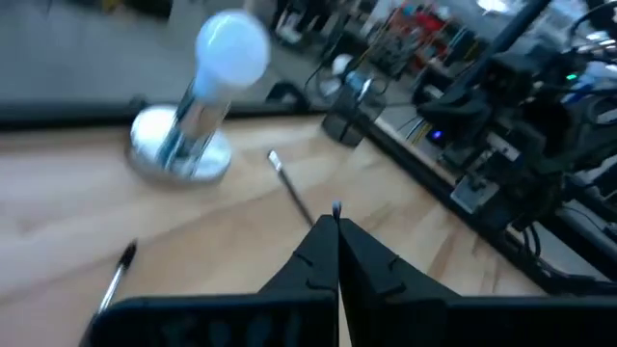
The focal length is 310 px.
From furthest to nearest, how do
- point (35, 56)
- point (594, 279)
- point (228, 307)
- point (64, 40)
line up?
point (64, 40)
point (35, 56)
point (594, 279)
point (228, 307)

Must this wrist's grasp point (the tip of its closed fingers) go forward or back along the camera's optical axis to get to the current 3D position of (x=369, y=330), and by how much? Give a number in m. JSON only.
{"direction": "back", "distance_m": 0.042}

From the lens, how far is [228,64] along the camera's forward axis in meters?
0.247

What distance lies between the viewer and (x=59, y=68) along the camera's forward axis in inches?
64.15

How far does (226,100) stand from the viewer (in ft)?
0.906

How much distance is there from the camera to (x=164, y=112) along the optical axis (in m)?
0.338

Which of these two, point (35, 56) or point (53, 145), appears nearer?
point (53, 145)

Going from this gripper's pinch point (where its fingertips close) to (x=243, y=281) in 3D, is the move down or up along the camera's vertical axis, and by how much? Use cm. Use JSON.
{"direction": "down", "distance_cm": 7.0}

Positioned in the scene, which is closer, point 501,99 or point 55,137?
point 55,137

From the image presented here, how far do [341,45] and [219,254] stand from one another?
3851 millimetres

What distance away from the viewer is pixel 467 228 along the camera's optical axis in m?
0.554

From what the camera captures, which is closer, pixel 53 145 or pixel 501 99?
pixel 53 145

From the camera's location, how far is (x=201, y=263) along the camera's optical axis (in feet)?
0.834

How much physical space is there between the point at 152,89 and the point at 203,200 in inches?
75.81

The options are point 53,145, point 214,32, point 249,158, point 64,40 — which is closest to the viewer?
point 214,32

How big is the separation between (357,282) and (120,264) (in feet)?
0.693

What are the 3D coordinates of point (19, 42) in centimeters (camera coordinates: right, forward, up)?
(-153.7, 163.2, 70.3)

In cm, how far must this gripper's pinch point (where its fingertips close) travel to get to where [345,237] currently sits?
2.3

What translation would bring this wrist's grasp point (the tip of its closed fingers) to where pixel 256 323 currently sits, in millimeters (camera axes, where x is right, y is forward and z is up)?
(-16, -73, 2)

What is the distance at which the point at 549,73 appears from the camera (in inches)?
16.14

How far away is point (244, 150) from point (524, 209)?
18.78 inches

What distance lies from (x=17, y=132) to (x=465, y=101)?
18.95 inches

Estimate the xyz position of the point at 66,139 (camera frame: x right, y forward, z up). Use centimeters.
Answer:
(-22.1, 27.8, 3.3)

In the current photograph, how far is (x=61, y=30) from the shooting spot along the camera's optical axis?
1.904 m

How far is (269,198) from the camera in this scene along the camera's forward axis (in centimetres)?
35.6

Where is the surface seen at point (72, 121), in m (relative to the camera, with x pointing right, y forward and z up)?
(-0.222, 0.287, 0.051)

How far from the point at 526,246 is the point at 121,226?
2.090 feet
